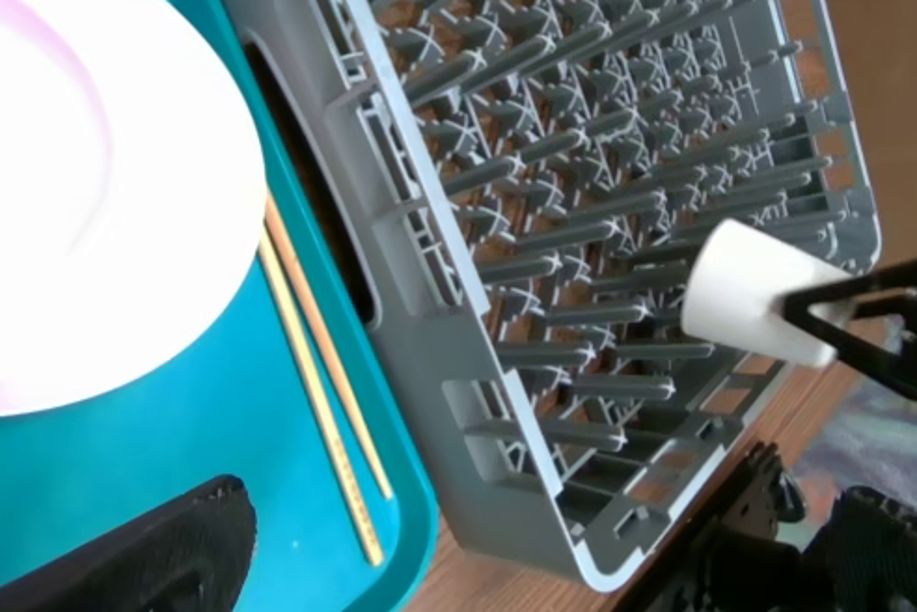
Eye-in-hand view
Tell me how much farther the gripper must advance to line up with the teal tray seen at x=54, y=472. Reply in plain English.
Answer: The forward offset of the teal tray seen at x=54, y=472 from the gripper's fingertips along the approach axis is 4.4 inches.
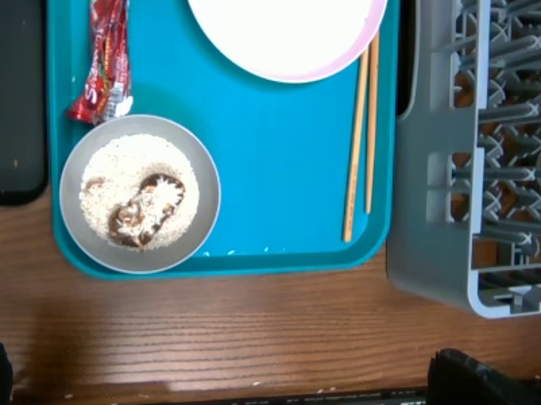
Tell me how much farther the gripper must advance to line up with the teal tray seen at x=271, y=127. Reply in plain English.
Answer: The forward offset of the teal tray seen at x=271, y=127 from the gripper's fingertips along the approach axis is 12.5 inches.
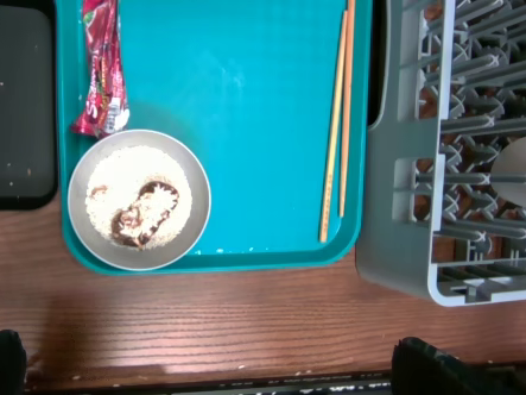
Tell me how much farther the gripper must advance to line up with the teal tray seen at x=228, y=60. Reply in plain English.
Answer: The forward offset of the teal tray seen at x=228, y=60 from the gripper's fingertips along the approach axis is 13.2 inches.
